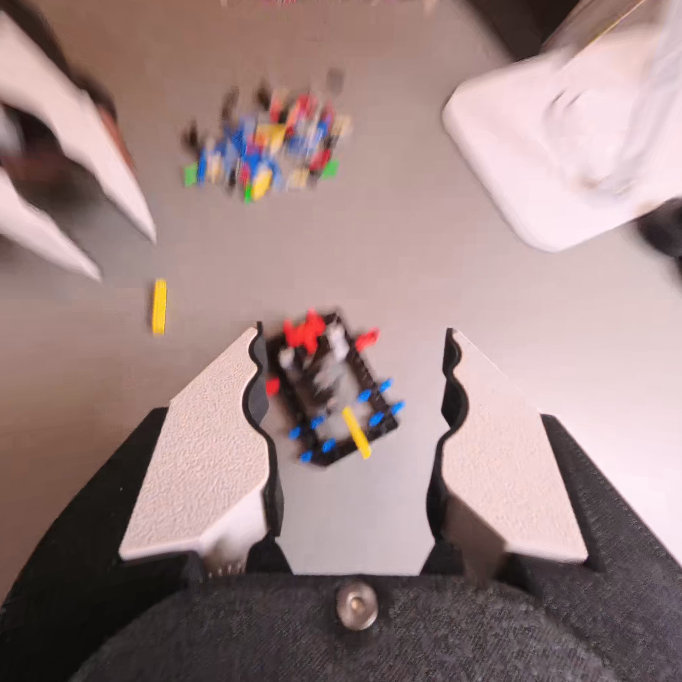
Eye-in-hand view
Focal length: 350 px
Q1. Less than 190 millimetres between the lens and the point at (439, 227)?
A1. No.

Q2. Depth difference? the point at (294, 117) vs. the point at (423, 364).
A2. 64 millimetres.

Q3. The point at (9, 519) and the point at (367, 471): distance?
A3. 208 millimetres.

